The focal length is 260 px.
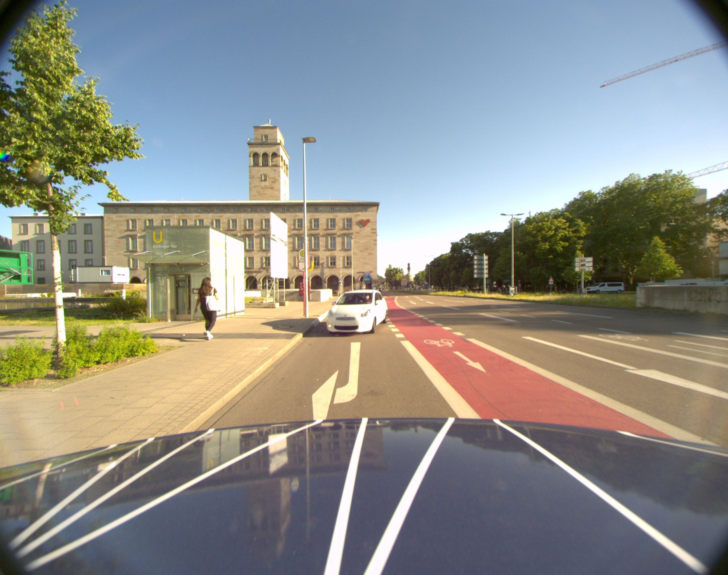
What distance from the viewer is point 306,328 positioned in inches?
399

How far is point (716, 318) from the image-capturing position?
31.3 feet

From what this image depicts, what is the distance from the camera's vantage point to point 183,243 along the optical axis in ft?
36.9

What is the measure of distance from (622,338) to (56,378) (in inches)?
517

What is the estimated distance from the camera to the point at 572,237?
51.2 meters

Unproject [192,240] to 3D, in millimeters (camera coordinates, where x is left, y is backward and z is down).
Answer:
(7622, -11279, -2206)

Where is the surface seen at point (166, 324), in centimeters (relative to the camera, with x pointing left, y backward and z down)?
(876, -1128, 150)

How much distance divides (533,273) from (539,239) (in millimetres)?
7028

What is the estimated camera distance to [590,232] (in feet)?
196

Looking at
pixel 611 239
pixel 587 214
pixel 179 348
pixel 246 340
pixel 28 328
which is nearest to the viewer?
pixel 179 348

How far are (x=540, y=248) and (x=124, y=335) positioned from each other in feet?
197

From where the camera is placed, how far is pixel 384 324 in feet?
36.7

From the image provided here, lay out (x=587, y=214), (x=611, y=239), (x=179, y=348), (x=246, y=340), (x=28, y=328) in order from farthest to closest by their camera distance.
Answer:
(x=587, y=214)
(x=611, y=239)
(x=28, y=328)
(x=246, y=340)
(x=179, y=348)

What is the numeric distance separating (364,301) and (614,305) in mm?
14649

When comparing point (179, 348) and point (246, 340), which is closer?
point (179, 348)

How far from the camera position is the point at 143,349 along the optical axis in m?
5.65

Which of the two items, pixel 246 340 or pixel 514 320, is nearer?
pixel 246 340

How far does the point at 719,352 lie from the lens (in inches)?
224

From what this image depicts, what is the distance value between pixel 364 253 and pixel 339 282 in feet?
29.8

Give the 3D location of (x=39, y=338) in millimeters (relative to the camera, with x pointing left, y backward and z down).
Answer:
(10236, -8028, 1504)

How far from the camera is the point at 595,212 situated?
60.5 metres

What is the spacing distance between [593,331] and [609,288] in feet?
164

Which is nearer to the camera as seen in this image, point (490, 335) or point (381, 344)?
point (381, 344)
